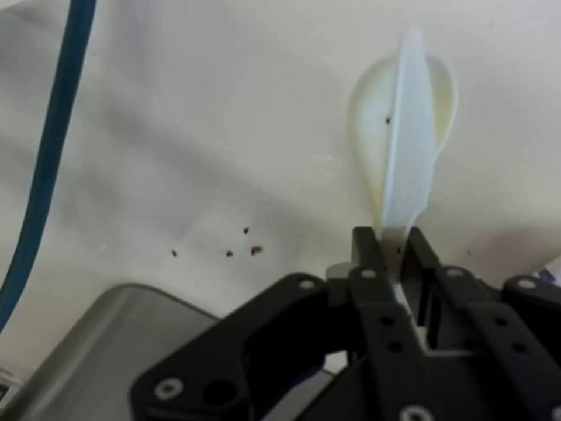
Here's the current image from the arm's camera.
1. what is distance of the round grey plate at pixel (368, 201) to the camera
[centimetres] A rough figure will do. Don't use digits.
No round grey plate visible
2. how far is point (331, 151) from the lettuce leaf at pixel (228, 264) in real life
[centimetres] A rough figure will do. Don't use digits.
Not in this picture
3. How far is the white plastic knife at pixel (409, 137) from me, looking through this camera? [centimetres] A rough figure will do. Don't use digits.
Sixteen centimetres
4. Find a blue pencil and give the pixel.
Not found
